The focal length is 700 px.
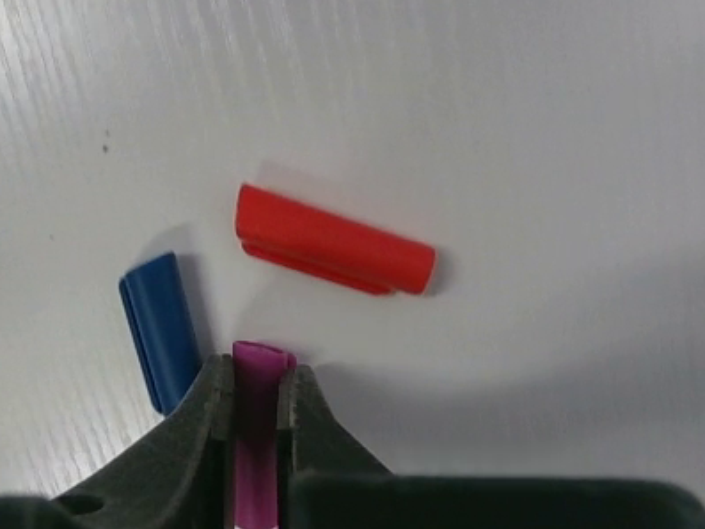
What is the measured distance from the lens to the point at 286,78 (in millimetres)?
144

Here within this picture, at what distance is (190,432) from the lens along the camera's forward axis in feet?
0.326

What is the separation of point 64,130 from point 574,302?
115 mm

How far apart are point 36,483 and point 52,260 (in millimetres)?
54

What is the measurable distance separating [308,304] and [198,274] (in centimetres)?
2.5

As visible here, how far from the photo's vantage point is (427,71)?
145 millimetres

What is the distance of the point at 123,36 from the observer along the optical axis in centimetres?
14.3

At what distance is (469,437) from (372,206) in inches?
2.21

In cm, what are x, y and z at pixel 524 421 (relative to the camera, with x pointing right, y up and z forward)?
(3.8, -3.5, 15.7)

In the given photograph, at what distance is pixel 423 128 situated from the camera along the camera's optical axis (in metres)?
0.146

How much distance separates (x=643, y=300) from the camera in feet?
0.501

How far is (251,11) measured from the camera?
0.467ft

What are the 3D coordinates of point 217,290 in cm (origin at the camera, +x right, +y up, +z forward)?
(-3.0, -0.6, 15.1)

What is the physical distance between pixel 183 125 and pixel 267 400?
0.197ft

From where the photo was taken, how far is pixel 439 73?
145 mm

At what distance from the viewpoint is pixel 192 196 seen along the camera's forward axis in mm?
148

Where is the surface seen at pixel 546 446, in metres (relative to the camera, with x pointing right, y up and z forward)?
(0.043, -0.041, 0.158)

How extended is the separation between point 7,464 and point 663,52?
16.9cm
